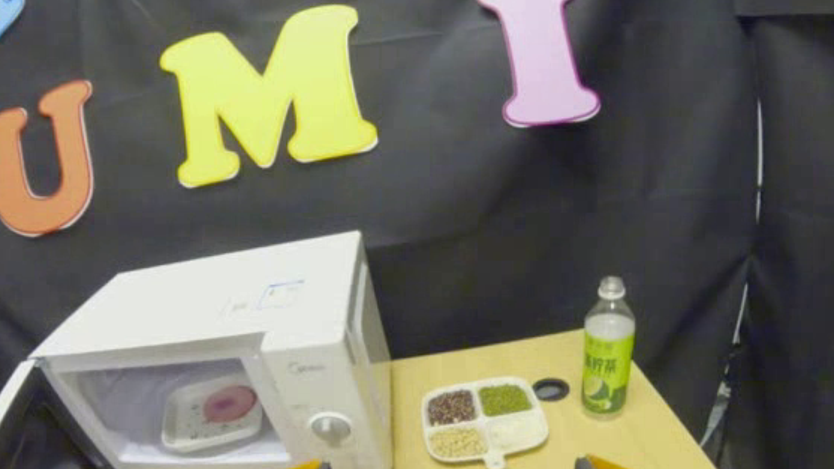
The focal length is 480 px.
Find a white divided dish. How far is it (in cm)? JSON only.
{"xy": [466, 435], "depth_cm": 59.2}
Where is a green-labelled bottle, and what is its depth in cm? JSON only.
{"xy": [613, 319], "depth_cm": 52.6}
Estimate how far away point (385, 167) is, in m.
0.790
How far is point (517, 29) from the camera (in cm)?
69.2
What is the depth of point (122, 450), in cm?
53.7
